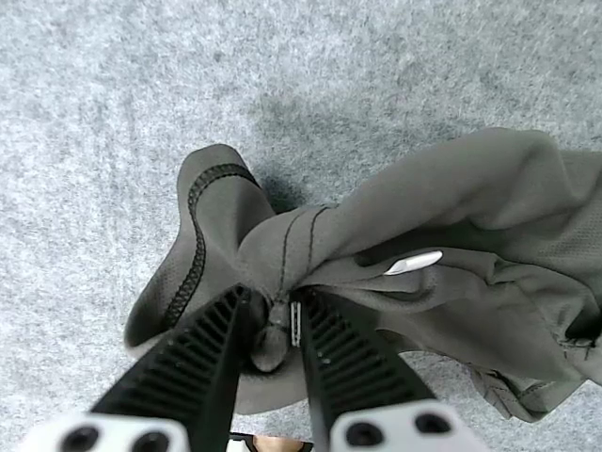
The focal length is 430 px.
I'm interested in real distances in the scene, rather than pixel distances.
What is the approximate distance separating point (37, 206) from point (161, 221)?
61 millimetres

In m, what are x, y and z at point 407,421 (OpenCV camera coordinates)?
(0.020, 0.034, 0.073)

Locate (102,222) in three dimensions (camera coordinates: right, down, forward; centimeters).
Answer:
(-9.5, 0.1, 21.7)

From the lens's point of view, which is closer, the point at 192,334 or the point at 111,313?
the point at 192,334

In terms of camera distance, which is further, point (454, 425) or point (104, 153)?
point (104, 153)

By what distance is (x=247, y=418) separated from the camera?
27.0 cm

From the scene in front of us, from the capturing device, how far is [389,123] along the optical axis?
0.638 feet

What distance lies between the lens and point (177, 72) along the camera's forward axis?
18.6 centimetres

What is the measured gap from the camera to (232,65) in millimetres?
185

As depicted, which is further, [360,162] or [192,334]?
[360,162]

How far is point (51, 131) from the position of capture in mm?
197

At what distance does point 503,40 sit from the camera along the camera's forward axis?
0.599 feet

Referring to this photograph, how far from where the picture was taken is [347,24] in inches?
7.02

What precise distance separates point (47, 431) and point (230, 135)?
0.147 m

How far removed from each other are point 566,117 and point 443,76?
6.0 centimetres

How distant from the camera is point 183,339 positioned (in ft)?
0.329

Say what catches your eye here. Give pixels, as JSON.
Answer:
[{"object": "shirt", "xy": [451, 216]}, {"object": "small white tag", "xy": [414, 264]}]
